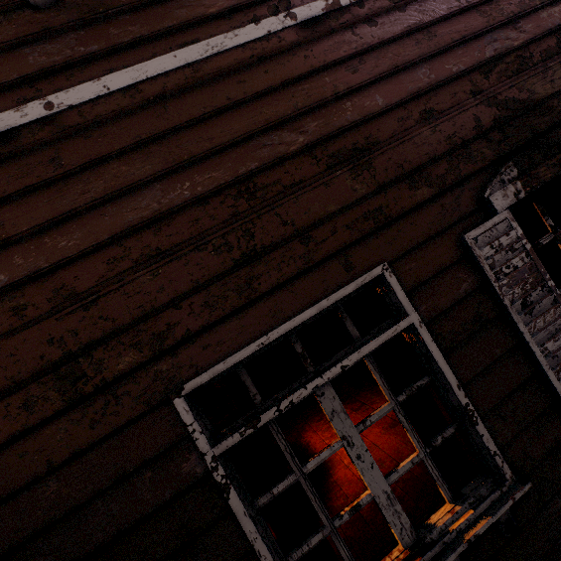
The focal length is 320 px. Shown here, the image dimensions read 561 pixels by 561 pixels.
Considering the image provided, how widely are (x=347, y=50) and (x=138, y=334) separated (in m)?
2.20

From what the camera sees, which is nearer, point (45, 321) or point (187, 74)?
point (45, 321)

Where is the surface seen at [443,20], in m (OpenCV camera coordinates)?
(1.17, -1.88, 2.31)

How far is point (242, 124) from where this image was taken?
1.89 m

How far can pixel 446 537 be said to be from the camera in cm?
176

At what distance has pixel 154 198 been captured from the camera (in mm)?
1732

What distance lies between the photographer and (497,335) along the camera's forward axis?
2044 millimetres

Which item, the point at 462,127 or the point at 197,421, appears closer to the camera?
the point at 197,421

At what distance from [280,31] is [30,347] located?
7.65 feet

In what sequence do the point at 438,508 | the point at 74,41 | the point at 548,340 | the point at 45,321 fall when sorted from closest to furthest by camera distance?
the point at 45,321 → the point at 74,41 → the point at 438,508 → the point at 548,340

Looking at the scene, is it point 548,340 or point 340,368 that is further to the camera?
point 548,340

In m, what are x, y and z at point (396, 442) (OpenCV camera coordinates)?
(1.54, 2.15, 4.29)

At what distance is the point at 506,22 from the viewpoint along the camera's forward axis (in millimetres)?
2412

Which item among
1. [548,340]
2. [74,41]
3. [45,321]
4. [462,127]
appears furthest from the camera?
[462,127]

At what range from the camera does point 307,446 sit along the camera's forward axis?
542 centimetres

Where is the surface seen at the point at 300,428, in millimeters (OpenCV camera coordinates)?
(375, 2854, 6181)

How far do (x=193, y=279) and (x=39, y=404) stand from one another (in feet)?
3.05

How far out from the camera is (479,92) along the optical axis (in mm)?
2288

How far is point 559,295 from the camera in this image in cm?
208

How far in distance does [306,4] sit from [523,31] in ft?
5.60

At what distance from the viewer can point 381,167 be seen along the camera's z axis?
6.65 feet

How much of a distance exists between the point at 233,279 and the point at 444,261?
1324 millimetres

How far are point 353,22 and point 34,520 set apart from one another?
11.0 ft
